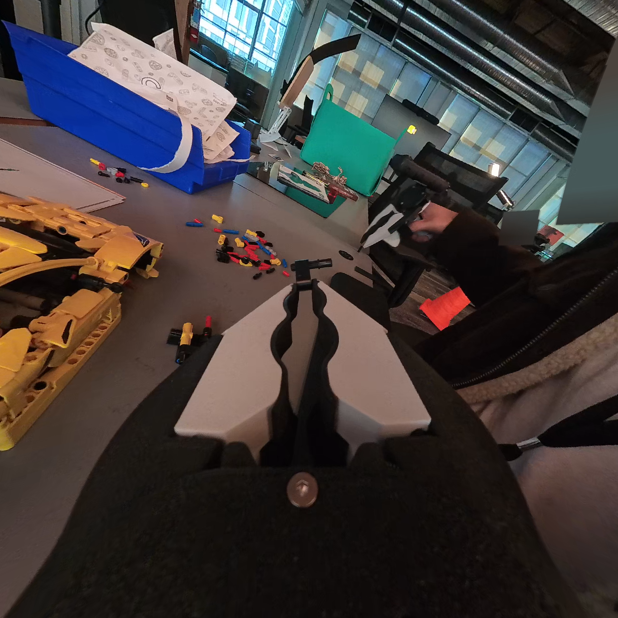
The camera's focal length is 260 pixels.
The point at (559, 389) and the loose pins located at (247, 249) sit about thirty-eight centimetres from each other.
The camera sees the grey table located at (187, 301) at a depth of twenty-six centimetres.
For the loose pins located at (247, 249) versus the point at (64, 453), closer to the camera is the point at (64, 453).
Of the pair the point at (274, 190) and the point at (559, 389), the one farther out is the point at (274, 190).
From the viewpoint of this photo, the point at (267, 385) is eight centimetres away.
